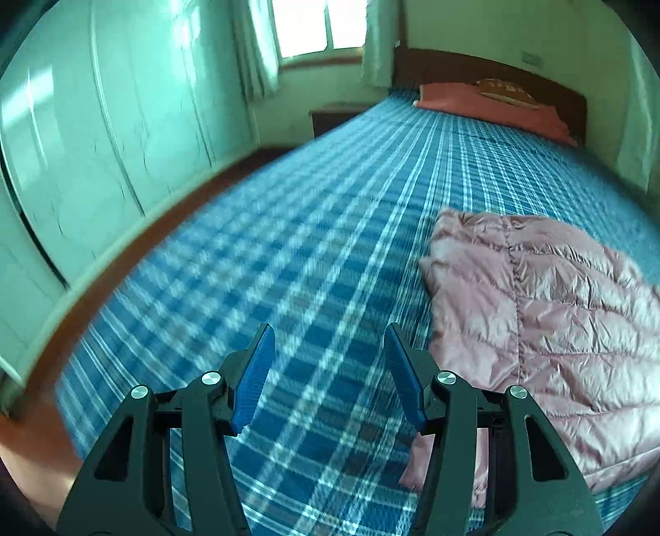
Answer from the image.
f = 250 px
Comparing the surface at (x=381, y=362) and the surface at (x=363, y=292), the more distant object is the surface at (x=363, y=292).
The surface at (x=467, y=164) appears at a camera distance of 0.500 metres.
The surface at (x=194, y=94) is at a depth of 1.411 metres.
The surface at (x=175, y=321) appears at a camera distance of 0.240 metres.
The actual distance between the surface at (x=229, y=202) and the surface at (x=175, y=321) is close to 0.250 metres.
